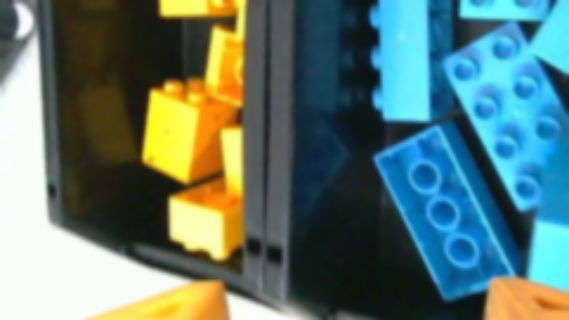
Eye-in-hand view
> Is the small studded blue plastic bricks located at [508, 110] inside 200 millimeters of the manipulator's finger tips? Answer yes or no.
yes
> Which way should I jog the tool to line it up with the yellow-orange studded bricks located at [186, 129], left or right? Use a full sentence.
To grasp the yellow-orange studded bricks located at [186, 129], the jaws have to slide left.
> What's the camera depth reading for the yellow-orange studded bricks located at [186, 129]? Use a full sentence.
From where the picture was taken, the yellow-orange studded bricks located at [186, 129] are about 250 millimeters away.
